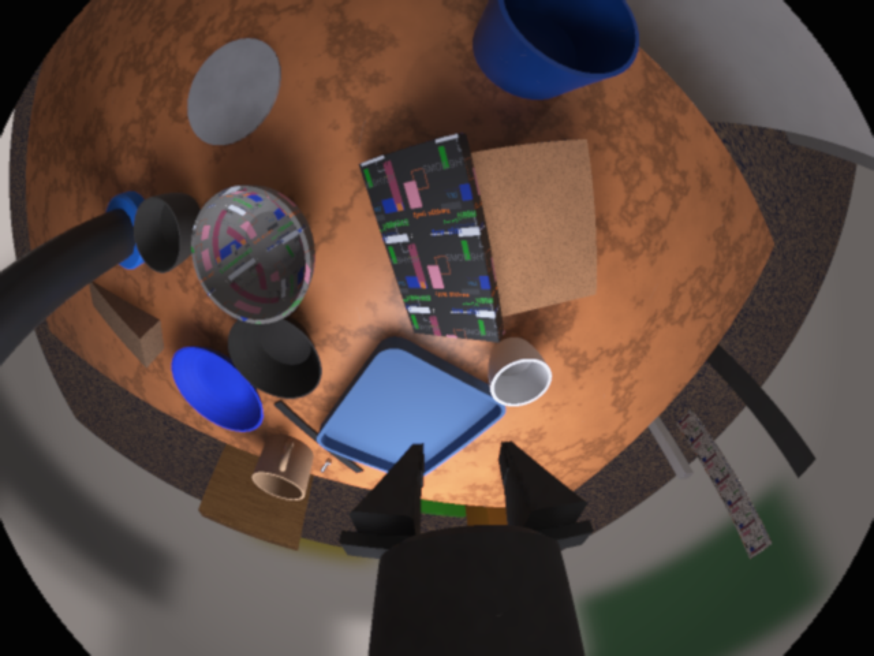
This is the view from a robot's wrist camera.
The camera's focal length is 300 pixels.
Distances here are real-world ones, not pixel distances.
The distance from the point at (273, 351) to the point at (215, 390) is 14.0 cm.
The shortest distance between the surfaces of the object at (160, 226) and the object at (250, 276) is 2.4 cm.
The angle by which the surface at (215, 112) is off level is 0 degrees.
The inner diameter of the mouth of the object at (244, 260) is 10.4 cm.
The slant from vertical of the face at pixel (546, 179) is 90 degrees.
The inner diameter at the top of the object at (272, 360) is 10.2 cm.
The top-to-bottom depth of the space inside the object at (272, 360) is 3.3 cm.
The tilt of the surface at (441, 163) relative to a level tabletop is 31 degrees.
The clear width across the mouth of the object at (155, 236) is 7.1 cm.
